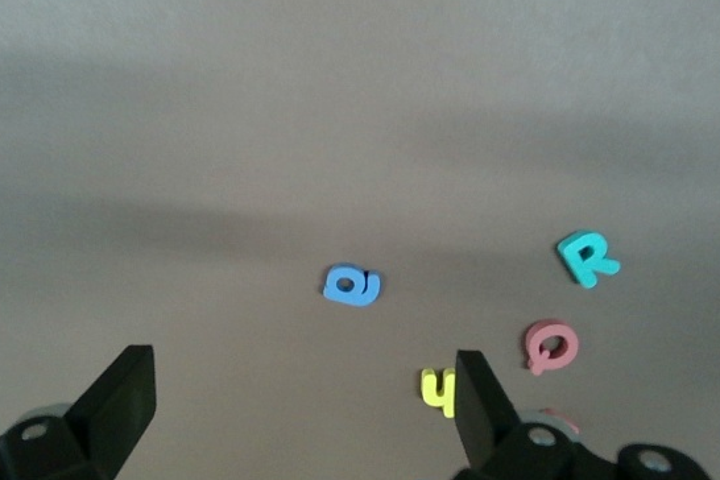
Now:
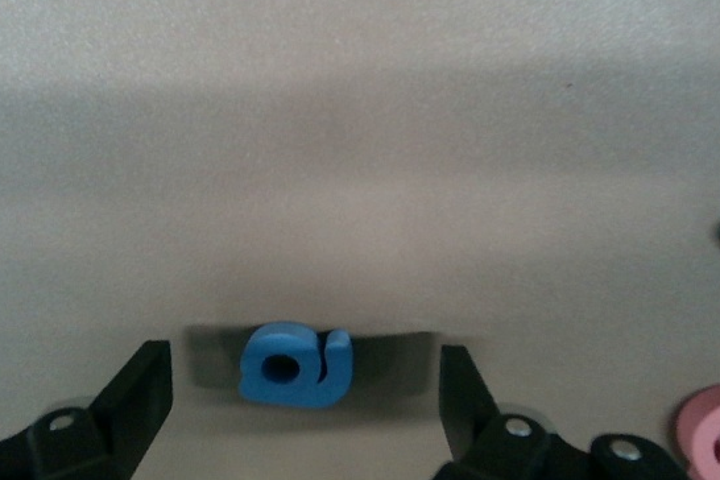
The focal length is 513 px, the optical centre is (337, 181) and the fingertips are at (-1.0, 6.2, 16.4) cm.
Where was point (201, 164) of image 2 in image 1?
[326, 189]
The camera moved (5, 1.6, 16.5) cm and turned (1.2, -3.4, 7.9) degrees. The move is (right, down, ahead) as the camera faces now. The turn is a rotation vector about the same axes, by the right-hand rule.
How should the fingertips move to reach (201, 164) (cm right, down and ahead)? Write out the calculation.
Same point in image 1: (326, 189)
Lens distortion: small
Corrected for the turn = (326, 189) rotated by (-1.2, 3.4, -7.9) degrees = (358, 199)
Disparity in x = 358 − 201 = 157 px
Pixels from centre = 358 − 337 = 21 px
Depth = (focal length × move right − pixels from centre × move ahead) / disparity = (513 × 5 − 21 × 16.5) / 157 = (2565 − 346.5) / 157 = 2218.5 / 157 = 14.1 cm
Right of the camera = (x − centre x) × depth / focal length = (201 − 337) × 14.1 / 513 = -3.7 cm
Down from the camera = (y − centre y) × depth / focal length = (164 − 181) × 14.1 / 513 = -0.5 cm
Offset = (right, down, depth) − fingertips = (-3.7, -0.5, 14.1) − (-1.0, 6.2, 16.4) = (-2.7, -6.7, -2.3) cm
Between the fingers? no
